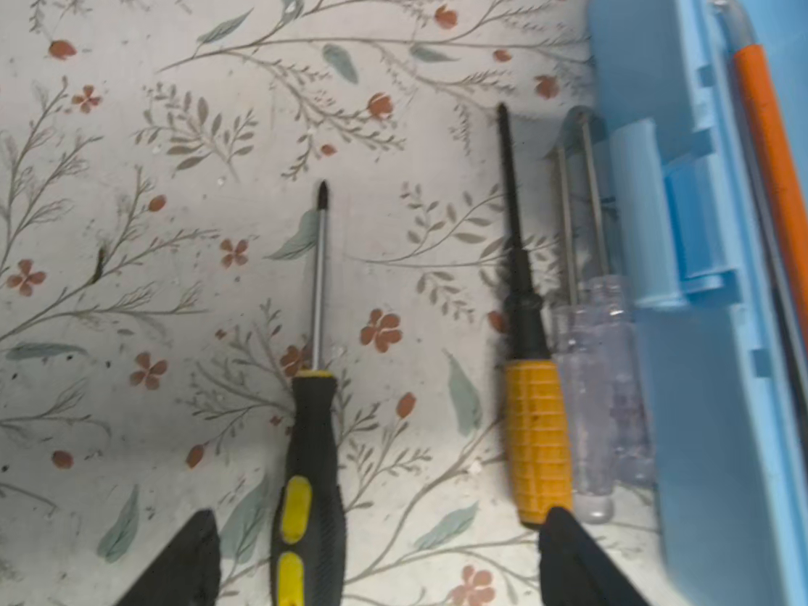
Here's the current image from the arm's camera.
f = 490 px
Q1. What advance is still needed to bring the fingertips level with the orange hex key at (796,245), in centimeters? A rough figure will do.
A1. About 12cm.

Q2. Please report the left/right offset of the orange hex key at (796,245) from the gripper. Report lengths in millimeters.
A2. My estimate is 178mm to the right.

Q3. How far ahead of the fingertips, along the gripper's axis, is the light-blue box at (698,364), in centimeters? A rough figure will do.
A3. Around 6cm forward.

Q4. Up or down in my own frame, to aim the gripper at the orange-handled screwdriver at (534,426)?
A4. It's down in the gripper's frame.

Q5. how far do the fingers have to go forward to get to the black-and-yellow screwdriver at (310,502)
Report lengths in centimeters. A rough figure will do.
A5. Roughly 5cm ahead of the tips.

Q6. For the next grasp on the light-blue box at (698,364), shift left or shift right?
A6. Going by the photo, right.

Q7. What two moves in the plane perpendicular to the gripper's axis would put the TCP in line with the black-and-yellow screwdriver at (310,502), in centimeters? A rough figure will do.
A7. Move 2cm to the left and 6cm down.

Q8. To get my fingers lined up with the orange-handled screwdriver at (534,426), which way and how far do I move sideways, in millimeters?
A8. Approximately 58mm to the right.

